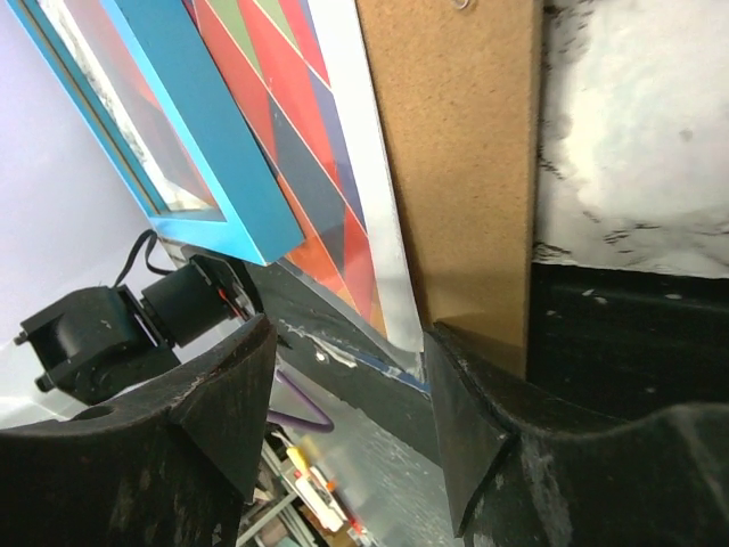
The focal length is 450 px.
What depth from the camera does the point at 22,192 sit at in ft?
1.844

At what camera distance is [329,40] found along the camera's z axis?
0.102 meters

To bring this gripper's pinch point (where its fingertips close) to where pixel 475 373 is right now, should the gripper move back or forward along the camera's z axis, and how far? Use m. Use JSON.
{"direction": "back", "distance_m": 0.052}

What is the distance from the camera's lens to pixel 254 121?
0.160 meters

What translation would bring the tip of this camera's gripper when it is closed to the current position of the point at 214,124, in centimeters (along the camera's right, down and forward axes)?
(-5.0, -7.5, 1.3)

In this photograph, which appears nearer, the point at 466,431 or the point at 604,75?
the point at 604,75

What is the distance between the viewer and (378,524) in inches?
21.63

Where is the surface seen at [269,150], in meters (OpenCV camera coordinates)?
(-0.037, -0.047, 0.165)

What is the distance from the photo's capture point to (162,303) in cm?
37.5

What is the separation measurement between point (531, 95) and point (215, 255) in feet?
1.038

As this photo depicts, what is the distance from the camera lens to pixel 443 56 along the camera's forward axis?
0.266 feet

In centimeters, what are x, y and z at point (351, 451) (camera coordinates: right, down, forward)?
(-1.5, 16.0, 40.8)

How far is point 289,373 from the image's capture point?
0.424 m

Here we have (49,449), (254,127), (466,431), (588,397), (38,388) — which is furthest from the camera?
(38,388)

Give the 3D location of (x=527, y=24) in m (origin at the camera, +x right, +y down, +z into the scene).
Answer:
(0.024, -0.038, 0.066)

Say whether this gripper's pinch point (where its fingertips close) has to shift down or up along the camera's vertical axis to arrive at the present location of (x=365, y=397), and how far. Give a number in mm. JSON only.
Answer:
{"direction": "down", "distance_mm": 52}

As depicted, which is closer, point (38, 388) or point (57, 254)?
point (38, 388)

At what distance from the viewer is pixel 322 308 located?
0.766 feet

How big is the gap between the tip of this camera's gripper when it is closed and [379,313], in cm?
2.4

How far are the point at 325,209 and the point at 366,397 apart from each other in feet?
0.471

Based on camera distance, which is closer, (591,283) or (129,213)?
(591,283)

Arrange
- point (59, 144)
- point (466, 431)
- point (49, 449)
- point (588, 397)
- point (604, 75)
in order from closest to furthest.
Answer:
1. point (49, 449)
2. point (604, 75)
3. point (466, 431)
4. point (588, 397)
5. point (59, 144)

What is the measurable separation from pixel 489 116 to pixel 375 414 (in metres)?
0.219

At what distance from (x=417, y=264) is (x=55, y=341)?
0.327 metres

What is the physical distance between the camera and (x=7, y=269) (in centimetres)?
56.5

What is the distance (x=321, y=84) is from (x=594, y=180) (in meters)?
0.072

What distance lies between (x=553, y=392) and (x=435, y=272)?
4.6 cm
